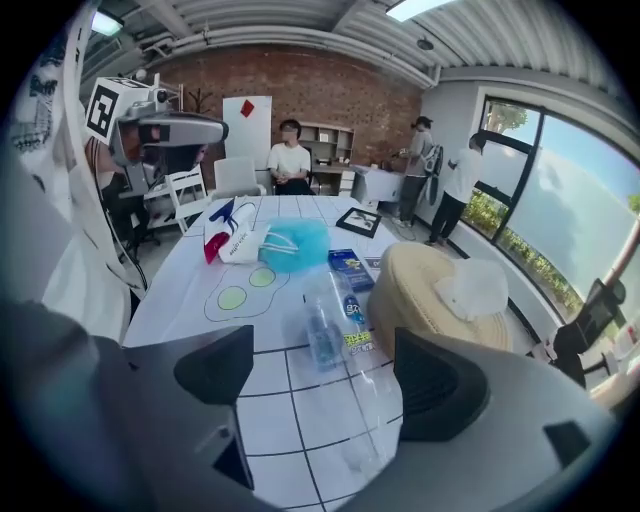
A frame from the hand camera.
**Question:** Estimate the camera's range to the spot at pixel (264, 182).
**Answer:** 1.68m

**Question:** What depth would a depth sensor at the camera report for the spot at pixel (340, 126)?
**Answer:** 1.90m

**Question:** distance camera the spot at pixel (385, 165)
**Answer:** 2.35m

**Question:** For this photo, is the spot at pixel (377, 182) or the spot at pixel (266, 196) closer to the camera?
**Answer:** The spot at pixel (266, 196)

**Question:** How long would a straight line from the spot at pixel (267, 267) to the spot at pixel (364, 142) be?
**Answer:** 2.81m

